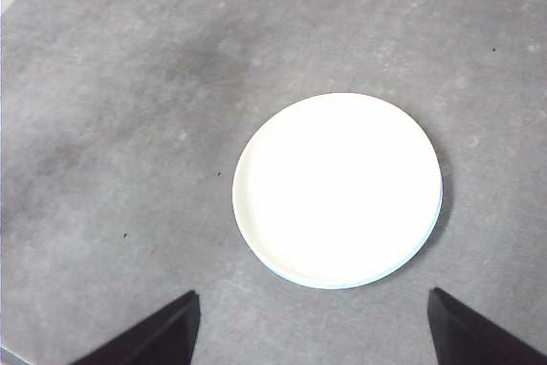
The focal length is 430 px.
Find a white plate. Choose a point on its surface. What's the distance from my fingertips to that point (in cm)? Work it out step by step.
Where the fingertips would meet: at (317, 303), depth ~ 12.3 cm
White plate: at (338, 190), depth ~ 44.1 cm
Forward = object depth - fingertip depth = 44.1 - 12.3 = 31.8 cm
Right of the fingertips ~ 2.4 cm
Down from the fingertips ~ -4.0 cm
Total distance = sqrt(forward**2 + right**2 + down**2) = sqrt(31.8**2 + 2.4**2 + (-4.0)**2) = 32.1 cm
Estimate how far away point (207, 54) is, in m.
0.583
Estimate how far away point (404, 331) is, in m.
0.370
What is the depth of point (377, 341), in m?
0.371
